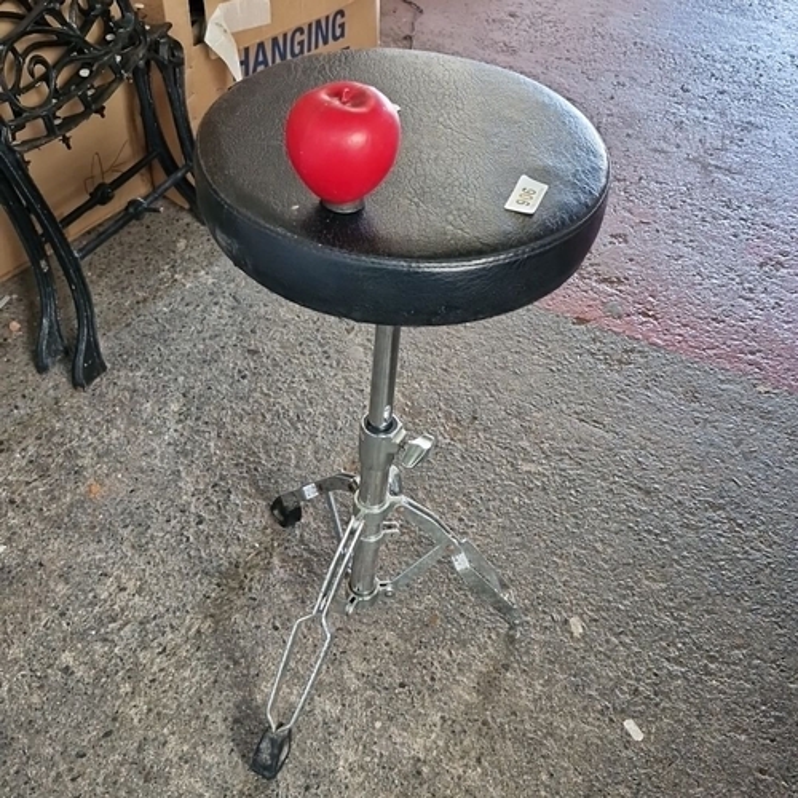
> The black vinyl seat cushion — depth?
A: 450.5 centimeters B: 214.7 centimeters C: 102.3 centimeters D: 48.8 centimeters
C
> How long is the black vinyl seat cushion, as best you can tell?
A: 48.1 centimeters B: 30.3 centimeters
B
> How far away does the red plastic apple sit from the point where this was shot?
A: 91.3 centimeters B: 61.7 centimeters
A
